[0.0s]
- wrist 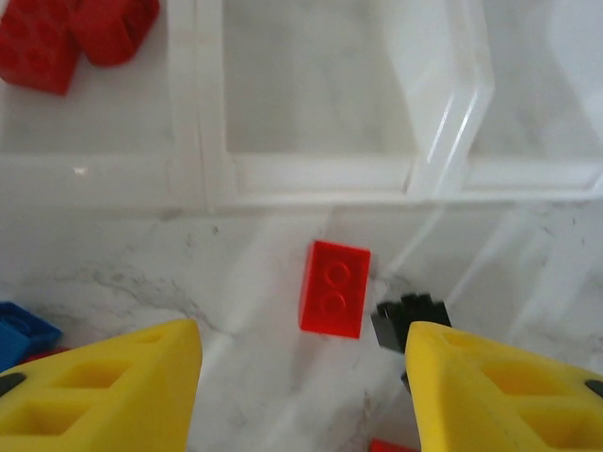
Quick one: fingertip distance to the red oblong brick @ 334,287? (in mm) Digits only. 102
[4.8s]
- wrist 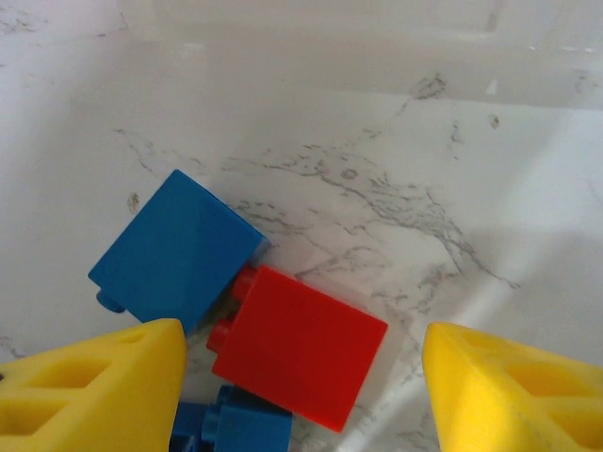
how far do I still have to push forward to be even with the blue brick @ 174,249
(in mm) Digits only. 15
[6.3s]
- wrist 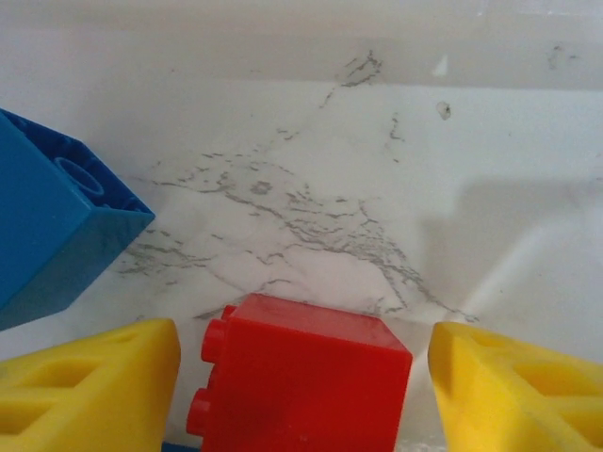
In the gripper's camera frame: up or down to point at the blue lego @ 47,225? up
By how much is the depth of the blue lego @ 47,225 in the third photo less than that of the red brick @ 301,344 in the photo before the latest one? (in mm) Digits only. 24
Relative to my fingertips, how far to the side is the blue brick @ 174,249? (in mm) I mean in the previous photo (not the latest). left: 36
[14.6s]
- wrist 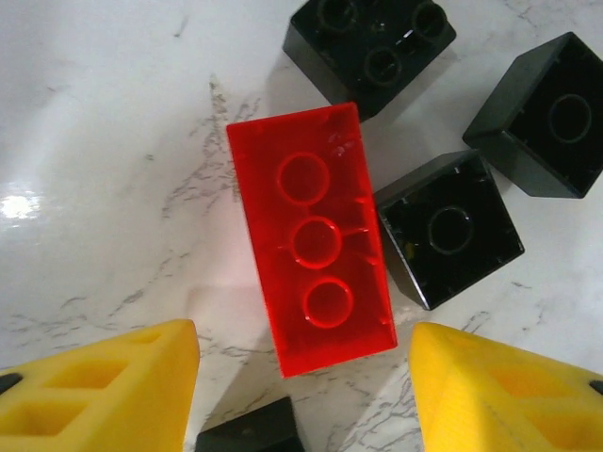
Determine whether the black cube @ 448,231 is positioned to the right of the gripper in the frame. yes
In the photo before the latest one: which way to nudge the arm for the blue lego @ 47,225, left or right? left
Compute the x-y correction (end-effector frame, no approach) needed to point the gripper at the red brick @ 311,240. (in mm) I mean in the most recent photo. right: 2; up: 23
